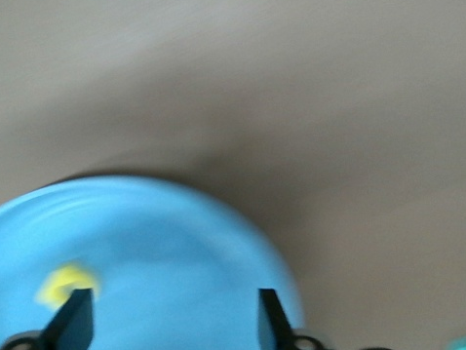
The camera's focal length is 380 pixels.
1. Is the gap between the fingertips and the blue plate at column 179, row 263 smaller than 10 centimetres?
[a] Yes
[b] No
[a]
